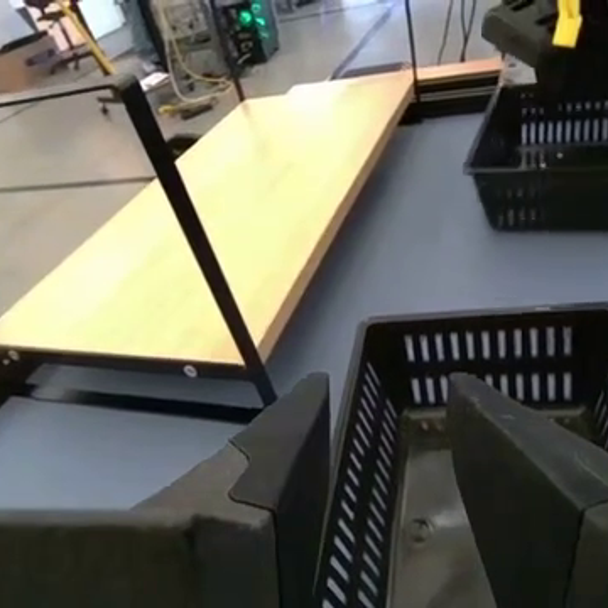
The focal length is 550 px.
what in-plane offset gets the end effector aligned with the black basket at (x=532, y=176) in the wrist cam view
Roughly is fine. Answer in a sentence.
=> I'd say 0.11m to the right and 0.02m up.
